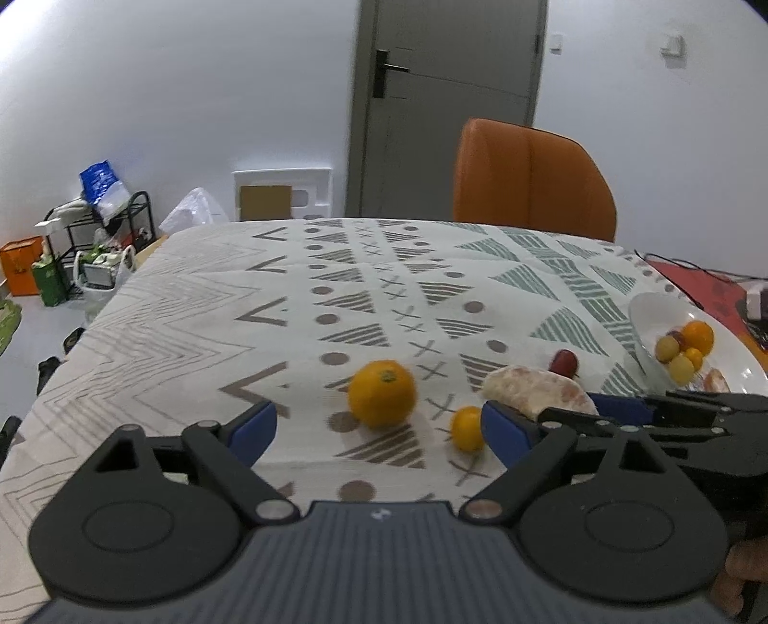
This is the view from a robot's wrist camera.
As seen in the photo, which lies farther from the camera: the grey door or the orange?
The grey door.
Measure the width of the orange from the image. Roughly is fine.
38 millimetres.
